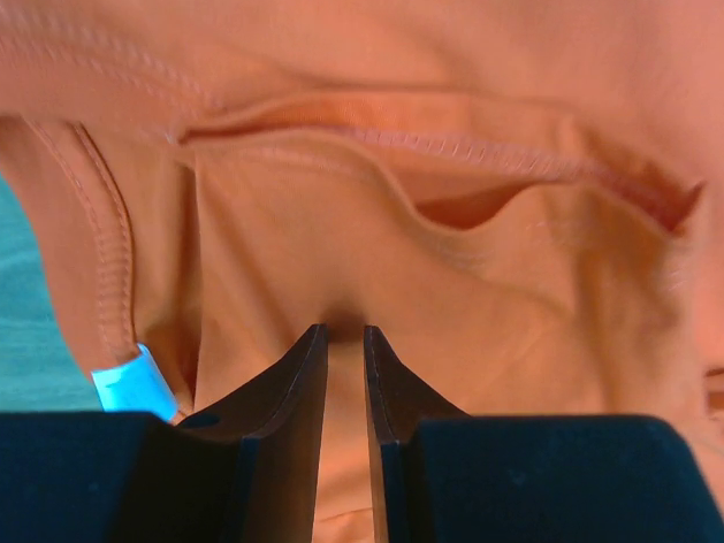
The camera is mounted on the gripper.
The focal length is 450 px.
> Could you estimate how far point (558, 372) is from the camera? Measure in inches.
6.3 in
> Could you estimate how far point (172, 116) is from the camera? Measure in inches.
4.9 in
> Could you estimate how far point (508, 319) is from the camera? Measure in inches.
6.0 in
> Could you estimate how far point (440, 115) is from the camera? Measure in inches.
4.9 in
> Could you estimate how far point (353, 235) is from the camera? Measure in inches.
5.6 in
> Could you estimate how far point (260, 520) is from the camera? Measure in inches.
2.5 in
